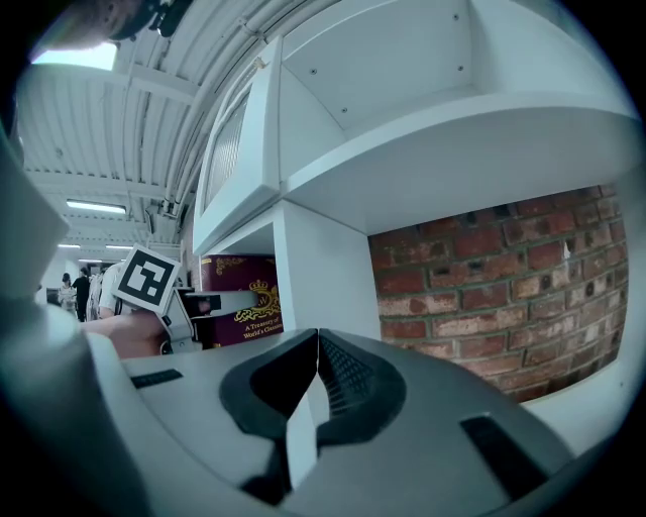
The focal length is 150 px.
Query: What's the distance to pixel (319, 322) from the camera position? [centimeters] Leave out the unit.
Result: 13.5
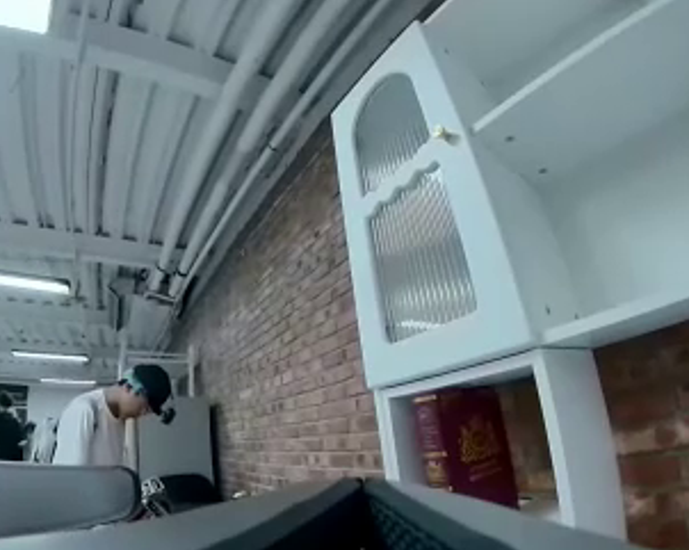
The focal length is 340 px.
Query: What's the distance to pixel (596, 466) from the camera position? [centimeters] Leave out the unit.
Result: 34.2
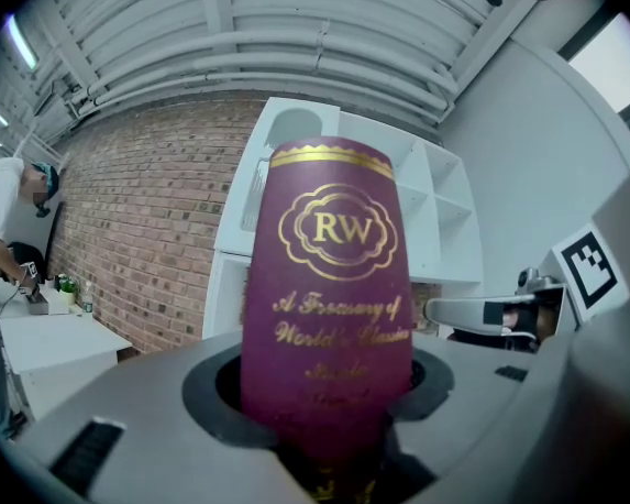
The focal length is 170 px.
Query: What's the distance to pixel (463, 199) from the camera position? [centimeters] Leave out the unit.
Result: 63.2
